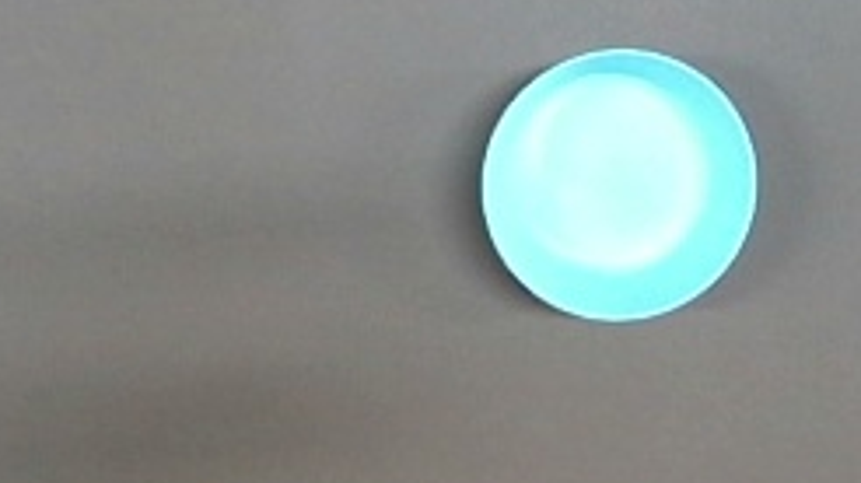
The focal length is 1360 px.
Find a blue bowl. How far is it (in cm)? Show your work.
Position in the image: (617, 166)
Endpoints: (484, 185), (754, 185)
Size in the image = 754 - 484 = 270 px
Real size ~ 12.0 cm
Depth = focal length * real size / size in the image = 1360 * 12.0 / 270 = 60.4 cm
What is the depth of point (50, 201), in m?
0.64
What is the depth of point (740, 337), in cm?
64.6
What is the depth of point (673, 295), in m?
0.60
